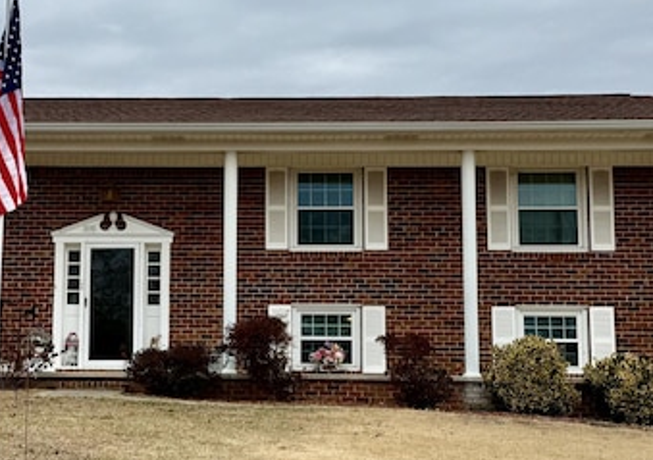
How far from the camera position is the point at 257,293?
663 inches

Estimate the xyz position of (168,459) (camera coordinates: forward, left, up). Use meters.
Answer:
(9.09, 1.25, -1.82)

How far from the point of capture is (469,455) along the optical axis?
10.6 metres

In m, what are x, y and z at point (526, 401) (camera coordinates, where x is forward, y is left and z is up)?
(15.10, -2.56, -2.20)

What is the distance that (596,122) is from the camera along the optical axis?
622 inches

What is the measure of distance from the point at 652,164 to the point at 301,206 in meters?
5.16

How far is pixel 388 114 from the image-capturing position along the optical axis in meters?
16.7

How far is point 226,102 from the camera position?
1934cm

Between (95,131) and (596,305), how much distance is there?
7613 millimetres

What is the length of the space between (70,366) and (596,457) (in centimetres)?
793

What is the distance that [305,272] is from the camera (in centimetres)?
1690

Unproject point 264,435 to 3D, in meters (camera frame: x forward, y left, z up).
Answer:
(11.06, 0.60, -1.98)

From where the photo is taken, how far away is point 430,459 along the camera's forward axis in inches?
399

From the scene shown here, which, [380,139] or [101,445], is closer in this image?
[101,445]

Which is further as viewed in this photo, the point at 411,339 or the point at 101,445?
the point at 411,339

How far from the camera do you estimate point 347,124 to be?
15.7 metres

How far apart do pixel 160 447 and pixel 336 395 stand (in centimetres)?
620

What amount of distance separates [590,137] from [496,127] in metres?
1.41

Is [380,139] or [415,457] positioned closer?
[415,457]

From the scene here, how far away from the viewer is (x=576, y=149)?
16.4 m

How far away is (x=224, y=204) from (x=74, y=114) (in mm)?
2705
